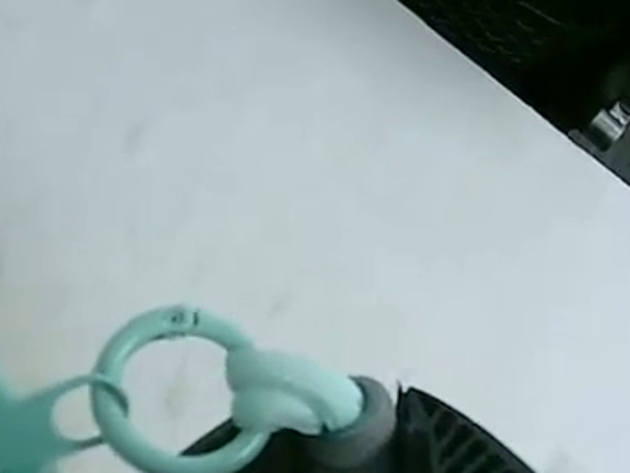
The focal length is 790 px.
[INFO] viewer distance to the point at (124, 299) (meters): 0.33
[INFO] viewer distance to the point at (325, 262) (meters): 0.38
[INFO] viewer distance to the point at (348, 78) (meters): 0.43
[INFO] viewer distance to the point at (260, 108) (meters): 0.40
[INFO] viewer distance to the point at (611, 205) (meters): 0.48
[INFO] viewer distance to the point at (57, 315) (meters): 0.32
